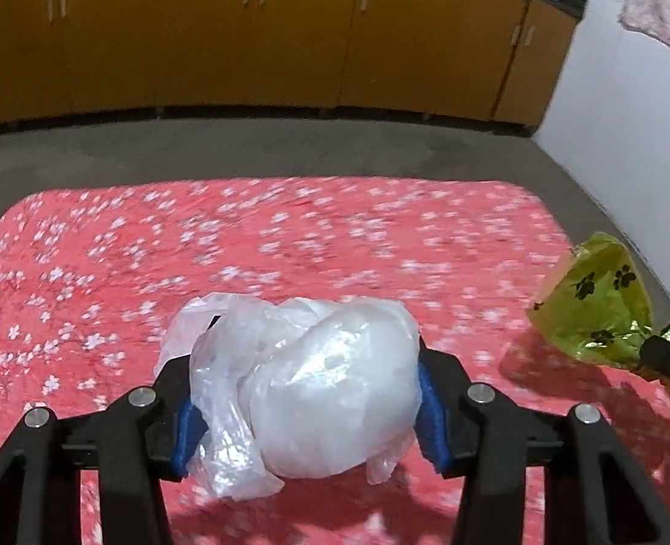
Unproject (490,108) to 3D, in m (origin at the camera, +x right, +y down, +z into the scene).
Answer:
(0.772, -0.774, 1.591)

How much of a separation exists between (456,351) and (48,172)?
54.57 inches

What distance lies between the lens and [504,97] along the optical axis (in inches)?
61.02

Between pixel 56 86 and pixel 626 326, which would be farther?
pixel 56 86

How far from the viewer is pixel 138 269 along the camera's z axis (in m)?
0.24

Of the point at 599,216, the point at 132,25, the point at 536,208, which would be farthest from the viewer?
the point at 599,216

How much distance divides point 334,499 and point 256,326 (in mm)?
129

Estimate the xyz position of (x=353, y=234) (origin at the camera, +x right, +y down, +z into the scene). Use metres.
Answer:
(0.015, -0.030, 0.299)

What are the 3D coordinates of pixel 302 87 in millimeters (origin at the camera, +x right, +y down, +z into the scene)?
(-124, -730, 1354)

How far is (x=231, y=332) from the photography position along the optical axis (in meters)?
0.09

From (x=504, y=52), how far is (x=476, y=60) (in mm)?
160

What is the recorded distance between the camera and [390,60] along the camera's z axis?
133.1 centimetres

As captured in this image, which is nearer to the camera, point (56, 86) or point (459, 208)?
point (459, 208)

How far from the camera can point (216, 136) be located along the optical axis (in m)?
1.28

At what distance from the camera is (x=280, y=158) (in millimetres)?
1246

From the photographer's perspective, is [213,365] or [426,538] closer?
[213,365]

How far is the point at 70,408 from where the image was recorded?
0.538 ft

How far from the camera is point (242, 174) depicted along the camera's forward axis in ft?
3.76

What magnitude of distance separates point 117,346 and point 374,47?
1.45m

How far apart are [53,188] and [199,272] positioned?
44.35 inches

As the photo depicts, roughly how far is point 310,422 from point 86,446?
50mm

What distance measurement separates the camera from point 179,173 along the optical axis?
3.643 ft

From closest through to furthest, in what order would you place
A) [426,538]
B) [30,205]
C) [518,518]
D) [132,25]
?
1. [518,518]
2. [426,538]
3. [30,205]
4. [132,25]
